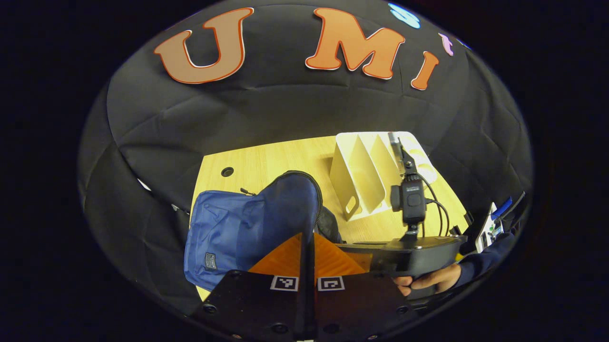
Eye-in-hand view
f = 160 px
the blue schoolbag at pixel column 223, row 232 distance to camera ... 12.9 in
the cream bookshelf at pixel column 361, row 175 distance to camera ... 19.5 in
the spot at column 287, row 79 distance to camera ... 16.0 in
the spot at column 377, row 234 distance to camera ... 16.3 in
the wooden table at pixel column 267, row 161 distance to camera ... 24.8 in
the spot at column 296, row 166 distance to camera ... 24.1 in
